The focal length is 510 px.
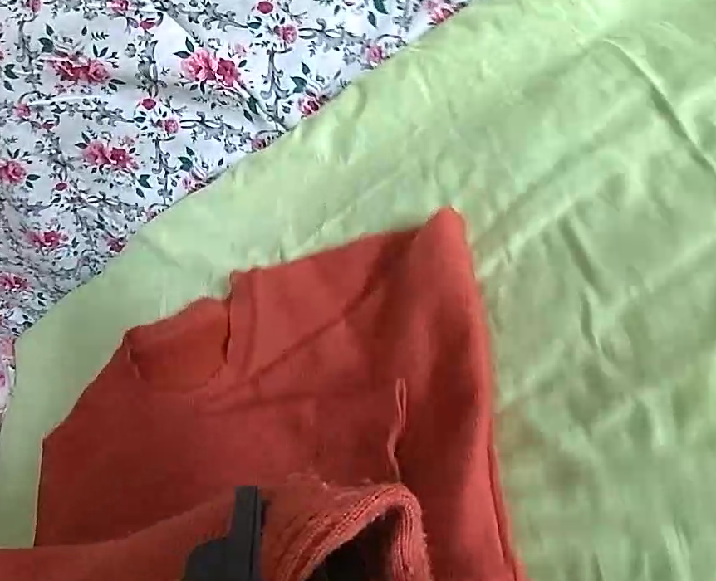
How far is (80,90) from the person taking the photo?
0.398 metres

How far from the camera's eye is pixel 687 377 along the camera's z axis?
17.2cm

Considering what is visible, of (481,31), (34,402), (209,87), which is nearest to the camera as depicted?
(481,31)

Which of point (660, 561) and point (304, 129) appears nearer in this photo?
point (660, 561)

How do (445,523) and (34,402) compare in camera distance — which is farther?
(34,402)

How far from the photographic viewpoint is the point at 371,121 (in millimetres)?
380

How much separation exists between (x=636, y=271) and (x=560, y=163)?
82 mm

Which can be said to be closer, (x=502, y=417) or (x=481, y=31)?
(x=502, y=417)

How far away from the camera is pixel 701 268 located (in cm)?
19.0

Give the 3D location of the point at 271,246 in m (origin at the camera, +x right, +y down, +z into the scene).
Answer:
(-0.068, -0.036, 0.399)

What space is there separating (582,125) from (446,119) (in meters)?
0.104

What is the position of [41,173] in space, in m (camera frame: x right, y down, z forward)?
(-0.319, -0.134, 0.448)

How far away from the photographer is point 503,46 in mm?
332

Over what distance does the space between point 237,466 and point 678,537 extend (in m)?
0.254

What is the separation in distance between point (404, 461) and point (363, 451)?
0.031 meters

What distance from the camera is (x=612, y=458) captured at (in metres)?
0.177

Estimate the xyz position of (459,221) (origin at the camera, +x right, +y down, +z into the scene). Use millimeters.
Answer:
(58, -40, 284)

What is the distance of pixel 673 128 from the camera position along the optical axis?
0.231m

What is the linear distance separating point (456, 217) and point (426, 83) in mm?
135

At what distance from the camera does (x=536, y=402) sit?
0.710ft

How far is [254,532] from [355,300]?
0.741 feet

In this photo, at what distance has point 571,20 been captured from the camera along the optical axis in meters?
0.309

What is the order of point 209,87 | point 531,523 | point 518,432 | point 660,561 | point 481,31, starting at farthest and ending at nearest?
point 209,87, point 481,31, point 518,432, point 531,523, point 660,561
